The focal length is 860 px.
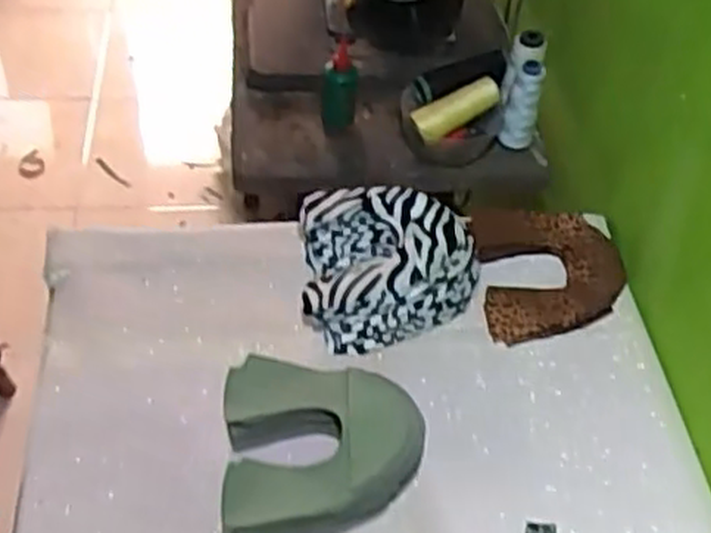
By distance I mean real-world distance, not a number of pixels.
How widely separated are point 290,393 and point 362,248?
19.4 centimetres

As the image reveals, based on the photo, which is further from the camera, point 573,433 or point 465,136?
point 465,136

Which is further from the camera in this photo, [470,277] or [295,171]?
[295,171]

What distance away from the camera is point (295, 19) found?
1.158m

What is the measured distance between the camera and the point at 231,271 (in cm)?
88.1

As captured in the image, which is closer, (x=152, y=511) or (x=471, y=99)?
(x=152, y=511)

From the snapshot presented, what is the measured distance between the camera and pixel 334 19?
46.17 inches

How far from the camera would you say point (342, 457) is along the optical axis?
0.719 metres

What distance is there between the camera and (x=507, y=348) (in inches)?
34.18

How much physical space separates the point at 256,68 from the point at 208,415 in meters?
0.474

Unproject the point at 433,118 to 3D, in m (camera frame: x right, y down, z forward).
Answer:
(0.091, -0.172, 1.000)

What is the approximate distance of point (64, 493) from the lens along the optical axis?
0.716 meters

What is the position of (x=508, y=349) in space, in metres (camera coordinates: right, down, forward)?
(0.154, 0.084, 0.867)

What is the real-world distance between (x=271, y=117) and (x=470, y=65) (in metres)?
0.249

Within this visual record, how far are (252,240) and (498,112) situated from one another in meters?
0.341

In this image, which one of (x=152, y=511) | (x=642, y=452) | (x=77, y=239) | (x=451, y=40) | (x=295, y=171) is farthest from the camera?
(x=451, y=40)

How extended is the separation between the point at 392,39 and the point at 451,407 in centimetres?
53.1

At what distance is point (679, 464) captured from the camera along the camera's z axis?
79.5 centimetres

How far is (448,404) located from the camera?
2.718 ft

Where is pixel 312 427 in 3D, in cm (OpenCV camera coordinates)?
(-3.8, 14.3, 76.7)

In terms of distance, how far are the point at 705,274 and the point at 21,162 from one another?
1.547 meters

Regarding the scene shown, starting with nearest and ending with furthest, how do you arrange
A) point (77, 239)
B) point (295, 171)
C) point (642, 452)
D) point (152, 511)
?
point (152, 511) → point (642, 452) → point (77, 239) → point (295, 171)

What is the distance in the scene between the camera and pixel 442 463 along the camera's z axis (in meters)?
0.793
